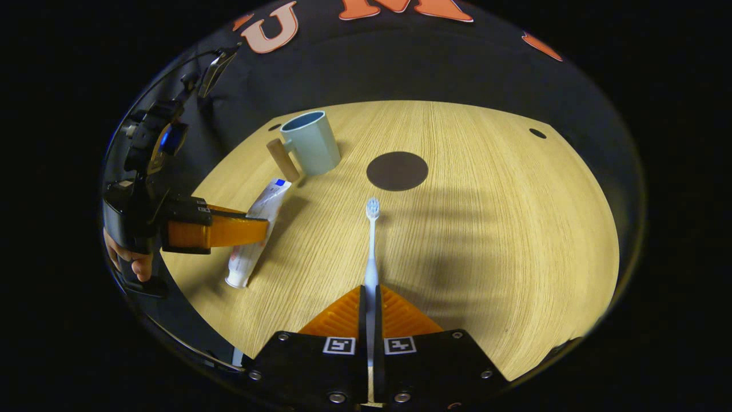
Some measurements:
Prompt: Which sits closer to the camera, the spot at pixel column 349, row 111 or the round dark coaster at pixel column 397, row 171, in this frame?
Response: The round dark coaster at pixel column 397, row 171.

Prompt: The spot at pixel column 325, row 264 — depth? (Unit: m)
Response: Approximately 0.194 m.

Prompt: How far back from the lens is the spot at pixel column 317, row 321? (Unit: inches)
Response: Approximately 3.5 in.

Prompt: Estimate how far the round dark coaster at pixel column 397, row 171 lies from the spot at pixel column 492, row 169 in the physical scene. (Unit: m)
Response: Approximately 0.163 m.

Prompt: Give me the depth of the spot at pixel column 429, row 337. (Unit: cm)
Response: Approximately 6.5 cm.

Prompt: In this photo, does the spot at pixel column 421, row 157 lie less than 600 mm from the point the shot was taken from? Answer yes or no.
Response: Yes.

